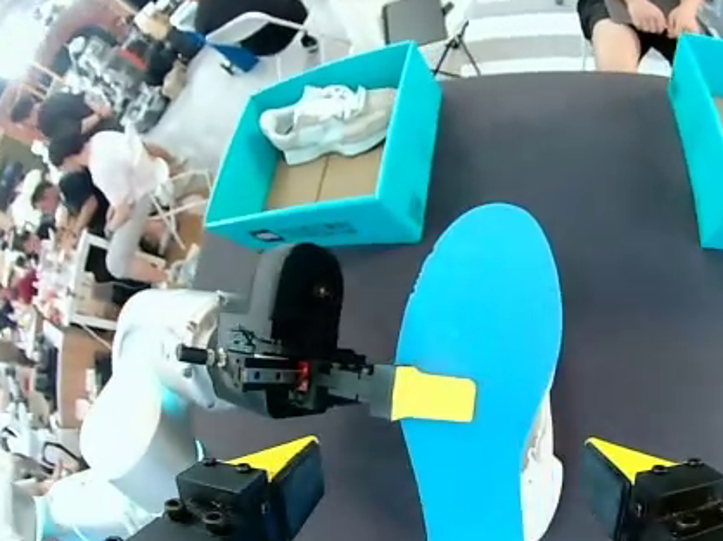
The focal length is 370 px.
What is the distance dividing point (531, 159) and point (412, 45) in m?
0.261

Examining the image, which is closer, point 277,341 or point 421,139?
point 277,341

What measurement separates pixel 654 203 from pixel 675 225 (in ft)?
0.144

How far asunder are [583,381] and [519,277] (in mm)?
297

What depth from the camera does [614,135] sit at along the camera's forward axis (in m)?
0.428

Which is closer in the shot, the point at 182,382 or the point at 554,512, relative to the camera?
the point at 182,382

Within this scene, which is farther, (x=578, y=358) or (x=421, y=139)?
(x=421, y=139)

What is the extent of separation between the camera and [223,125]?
264.4cm

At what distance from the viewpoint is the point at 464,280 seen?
0.193 meters

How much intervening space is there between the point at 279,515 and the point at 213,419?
73.2cm

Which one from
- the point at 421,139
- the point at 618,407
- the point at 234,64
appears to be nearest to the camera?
the point at 618,407

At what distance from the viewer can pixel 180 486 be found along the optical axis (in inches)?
2.74

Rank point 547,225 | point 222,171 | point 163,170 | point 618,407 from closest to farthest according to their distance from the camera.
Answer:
point 618,407 → point 547,225 → point 222,171 → point 163,170

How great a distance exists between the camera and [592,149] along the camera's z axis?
442mm

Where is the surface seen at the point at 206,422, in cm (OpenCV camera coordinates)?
(-35.9, 31.3, 70.5)

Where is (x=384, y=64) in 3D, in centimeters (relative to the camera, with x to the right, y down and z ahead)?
(1.9, -34.8, 54.8)

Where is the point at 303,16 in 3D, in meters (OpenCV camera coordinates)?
(-0.425, -1.428, 1.688)

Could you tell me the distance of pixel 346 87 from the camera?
1.996ft

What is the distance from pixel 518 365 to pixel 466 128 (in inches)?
19.56

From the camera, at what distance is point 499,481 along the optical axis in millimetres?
156

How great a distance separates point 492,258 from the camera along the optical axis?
0.191 meters

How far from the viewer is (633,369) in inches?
13.41

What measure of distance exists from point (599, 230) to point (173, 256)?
264.0 centimetres
